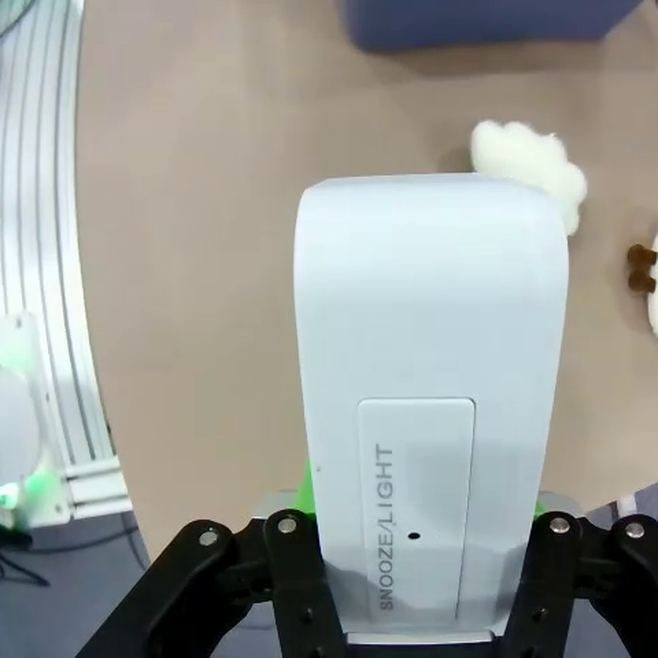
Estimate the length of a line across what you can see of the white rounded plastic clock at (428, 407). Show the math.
Real size ≈ 4.3 cm
Opposite edges: (304, 412), (552, 404)
Apparent size = √((552 - 304)² + (412 - 404)²) = 248 px
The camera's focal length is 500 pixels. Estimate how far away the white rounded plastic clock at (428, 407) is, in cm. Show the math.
Distance from the camera = focal length · real size / apparent size = 500 · 4.3 / 248 = 8.7 cm
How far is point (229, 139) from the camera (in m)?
0.354
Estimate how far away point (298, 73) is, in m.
0.360
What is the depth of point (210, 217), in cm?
34.9
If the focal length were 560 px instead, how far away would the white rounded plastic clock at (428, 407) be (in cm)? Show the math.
Distance from the camera = focal length · real size / apparent size = 560 · 4.3 / 248 = 9.7 cm
